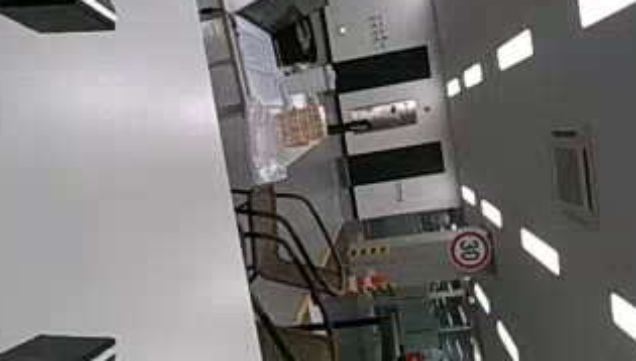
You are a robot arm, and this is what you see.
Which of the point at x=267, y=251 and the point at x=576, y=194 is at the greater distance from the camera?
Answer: point at x=576, y=194
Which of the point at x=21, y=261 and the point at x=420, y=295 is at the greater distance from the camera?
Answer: point at x=420, y=295
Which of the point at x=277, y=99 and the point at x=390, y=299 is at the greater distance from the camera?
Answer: point at x=390, y=299
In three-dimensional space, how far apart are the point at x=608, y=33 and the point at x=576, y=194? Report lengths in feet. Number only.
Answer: 4.9
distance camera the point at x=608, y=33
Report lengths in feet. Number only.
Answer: 10.1
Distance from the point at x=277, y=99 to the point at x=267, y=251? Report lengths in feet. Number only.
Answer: 2.7
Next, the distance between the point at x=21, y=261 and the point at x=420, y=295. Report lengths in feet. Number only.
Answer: 37.4
